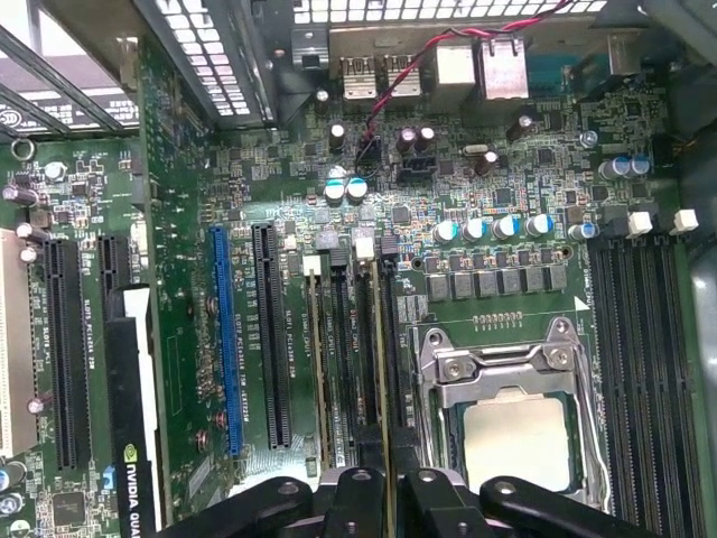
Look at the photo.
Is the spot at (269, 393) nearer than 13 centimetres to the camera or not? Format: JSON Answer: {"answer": false}
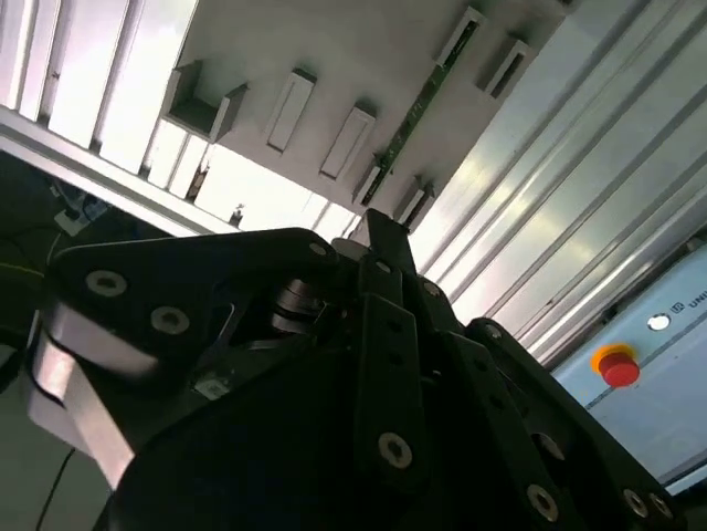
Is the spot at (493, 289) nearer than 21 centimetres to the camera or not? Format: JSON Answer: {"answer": false}
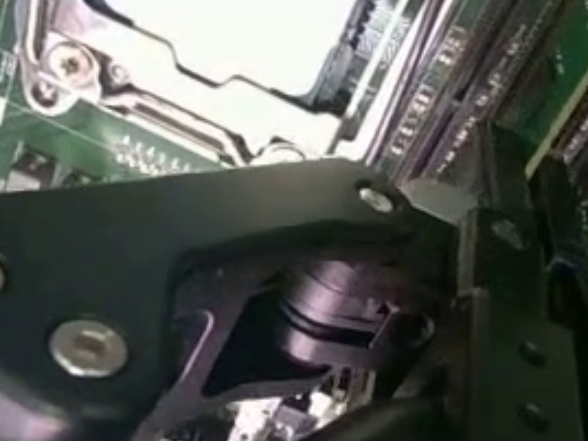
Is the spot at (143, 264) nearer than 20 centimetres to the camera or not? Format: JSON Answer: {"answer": true}
